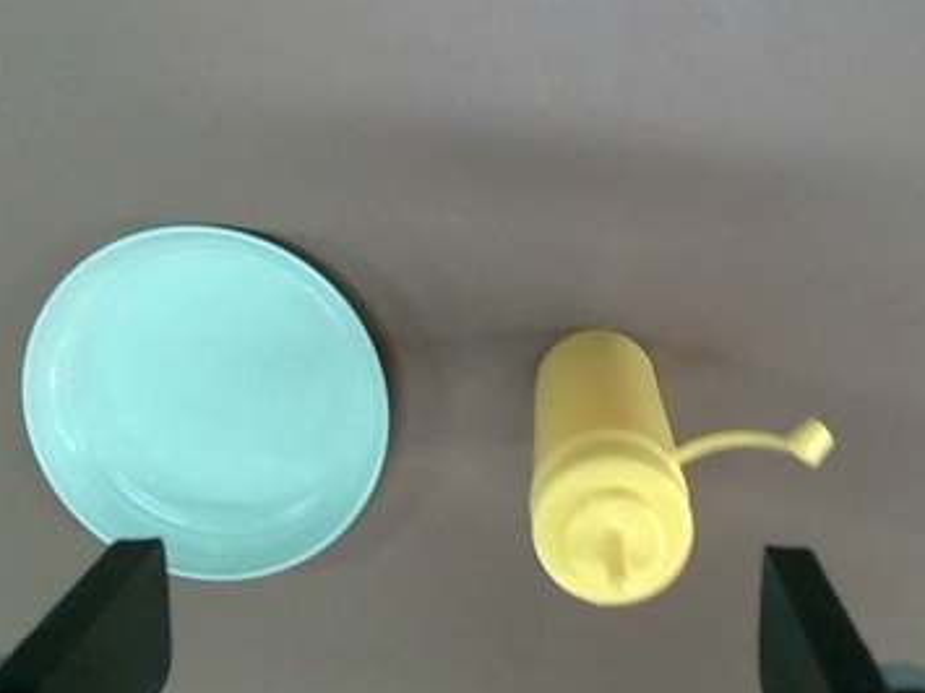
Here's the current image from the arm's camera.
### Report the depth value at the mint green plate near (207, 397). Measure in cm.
~55.3 cm.

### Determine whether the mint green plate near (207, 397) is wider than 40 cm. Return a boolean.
False

